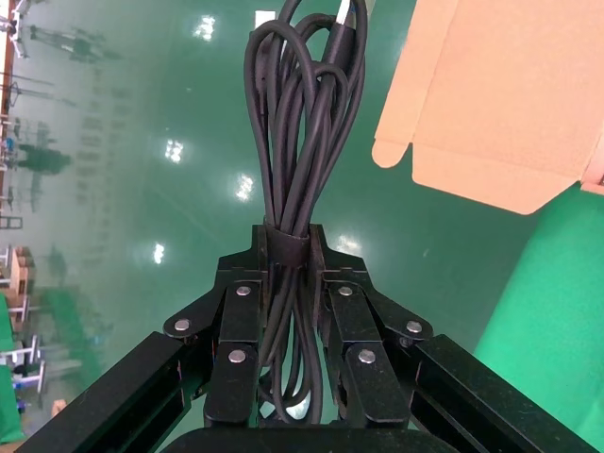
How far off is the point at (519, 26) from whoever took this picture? 44.5 cm.
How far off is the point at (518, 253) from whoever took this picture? 45.3 cm.
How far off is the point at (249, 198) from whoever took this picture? 80.0 cm.
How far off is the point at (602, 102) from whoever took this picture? 40.0 cm.
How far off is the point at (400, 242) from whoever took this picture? 54.7 cm.
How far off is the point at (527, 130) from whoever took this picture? 44.0 cm.
